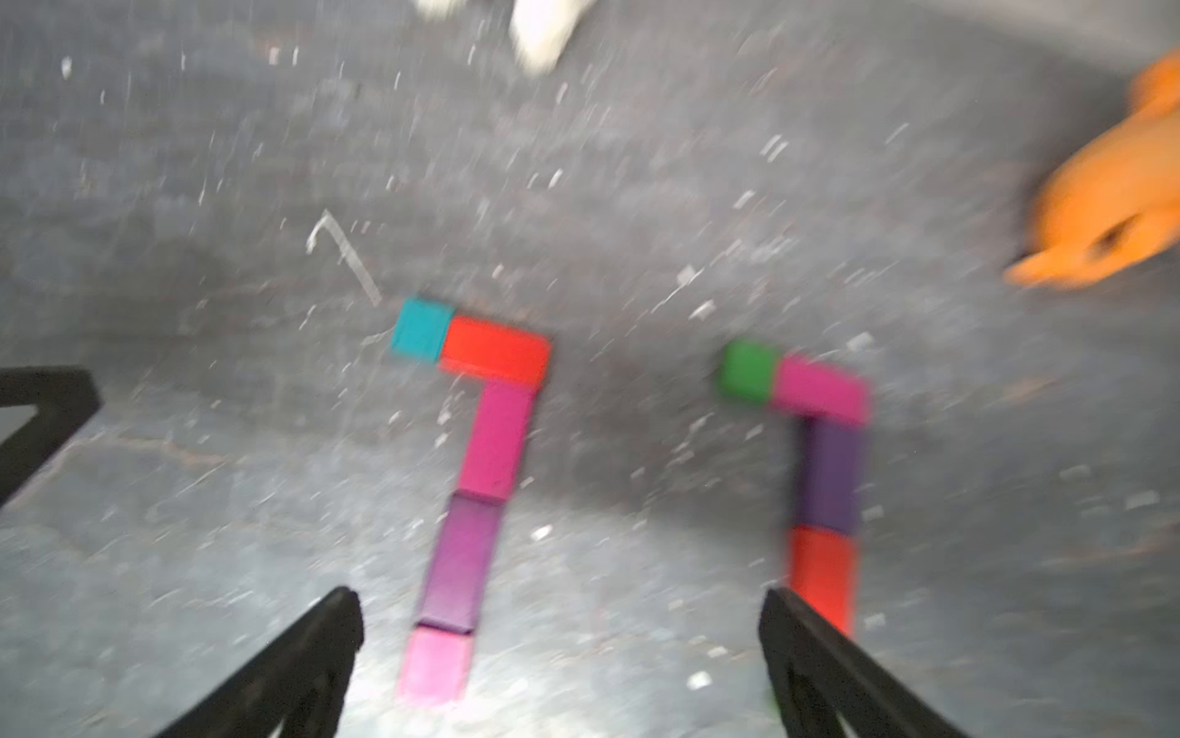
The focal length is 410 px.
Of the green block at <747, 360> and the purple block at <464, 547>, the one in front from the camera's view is the purple block.
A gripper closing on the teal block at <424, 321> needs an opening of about 1.1 in.
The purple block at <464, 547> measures 1.2 in across.
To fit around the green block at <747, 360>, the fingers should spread 1.3 in.
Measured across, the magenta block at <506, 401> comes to 1.2 in.
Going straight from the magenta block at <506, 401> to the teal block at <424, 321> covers 2.6 in.
